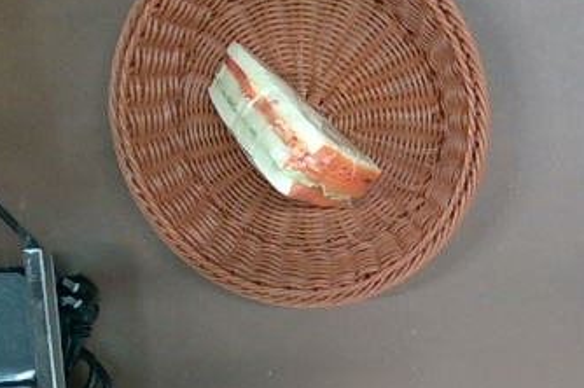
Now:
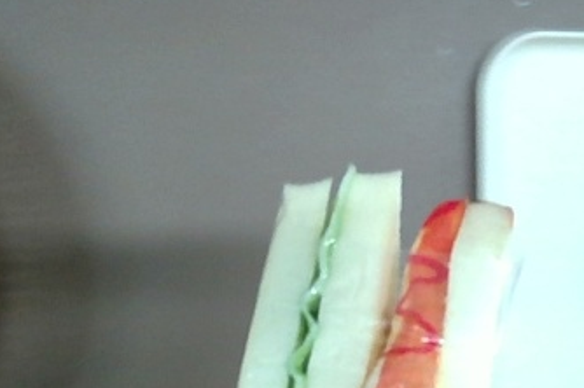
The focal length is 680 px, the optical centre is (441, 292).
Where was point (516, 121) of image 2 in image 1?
out of view
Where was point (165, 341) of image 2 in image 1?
[570, 169]
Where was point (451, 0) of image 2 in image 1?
out of view
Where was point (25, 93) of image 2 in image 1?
[490, 8]
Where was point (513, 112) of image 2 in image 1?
out of view
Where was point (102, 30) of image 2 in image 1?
out of view
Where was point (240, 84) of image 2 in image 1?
out of view
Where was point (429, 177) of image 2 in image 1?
out of view
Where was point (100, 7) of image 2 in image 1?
out of view
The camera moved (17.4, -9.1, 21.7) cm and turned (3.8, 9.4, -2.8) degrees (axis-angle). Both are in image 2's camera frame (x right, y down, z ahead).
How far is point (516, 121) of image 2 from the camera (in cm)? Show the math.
In image 1: out of view, so can't triangulate
Estimated depth ≈ 38.4 cm
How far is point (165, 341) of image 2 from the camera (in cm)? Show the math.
In image 1: (570, 169)
Lens distortion: small
With the camera's turn undone = (570, 169) rotated by (-3.8, -9.4, 2.8) degrees = (461, 220)
Disparity in x = 461 - 165 = 296 px
Pixels from centre = 461 - 441 = 20 px
Depth = (focal length × move right - pixels from centre × move ahead) / disparity = (680 × 17.4 - 20 × 21.7) / 296 = (11832 - 434) / 296 = 11398 / 296 = 38.5 cm
